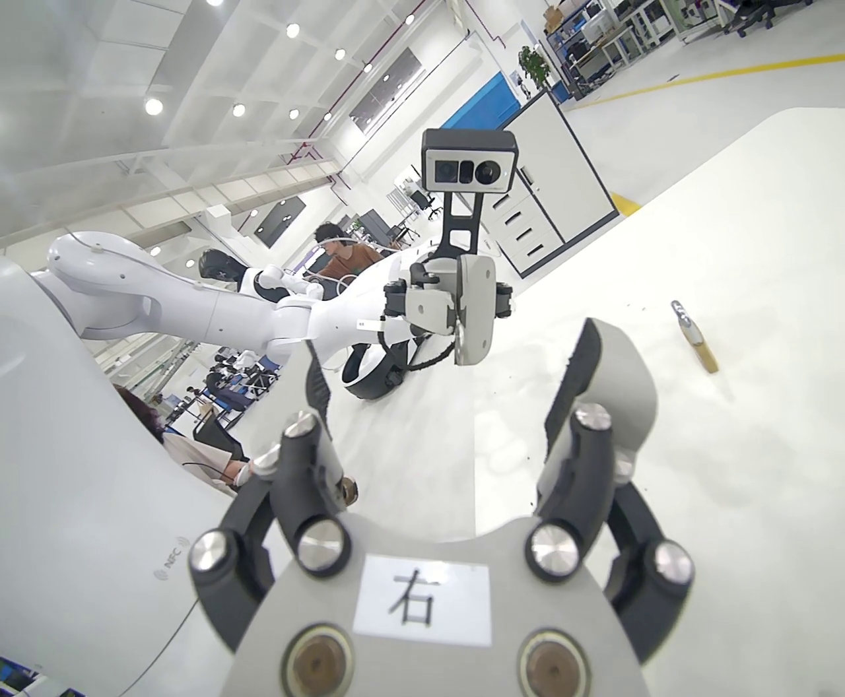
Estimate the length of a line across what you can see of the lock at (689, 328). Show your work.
Actual span ≈ 6.9 cm
Endpoints: (673, 300), (715, 373)
Span in pixels = √((715 − 673)² + (373 − 300)²) = 84 px
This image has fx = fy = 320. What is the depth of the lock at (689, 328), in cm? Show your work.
Distance = focal length × actual span / span in pixels = 320 × 6.9 / 84 = 26.3 cm
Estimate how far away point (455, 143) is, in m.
0.21
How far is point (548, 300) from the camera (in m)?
0.51
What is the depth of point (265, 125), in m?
5.20
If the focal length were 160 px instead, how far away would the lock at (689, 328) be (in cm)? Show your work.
Distance = focal length × actual span / span in pixels = 160 × 6.9 / 84 = 13.1 cm
